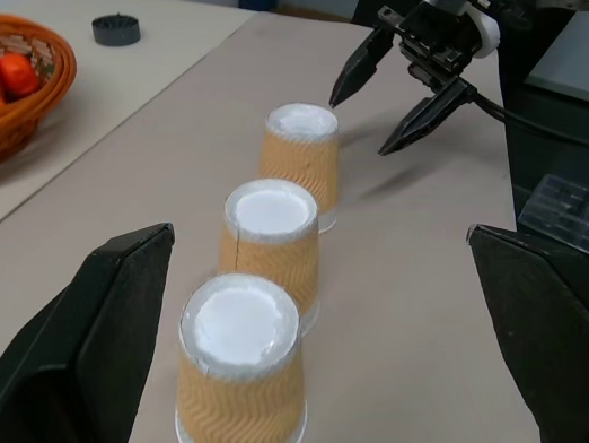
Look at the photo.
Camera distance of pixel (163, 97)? 0.487 m
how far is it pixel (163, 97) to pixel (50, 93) 0.145 m
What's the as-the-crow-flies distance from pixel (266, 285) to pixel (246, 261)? 0.039 m
